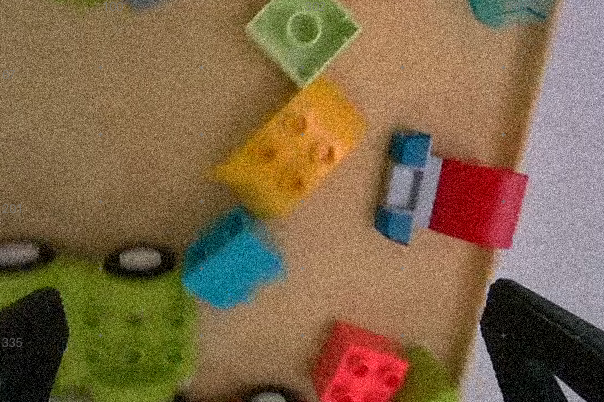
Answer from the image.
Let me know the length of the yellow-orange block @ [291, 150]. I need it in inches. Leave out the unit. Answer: 2.4
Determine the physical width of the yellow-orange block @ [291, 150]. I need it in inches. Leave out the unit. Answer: 1.3
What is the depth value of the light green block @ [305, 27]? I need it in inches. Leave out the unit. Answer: 6.5
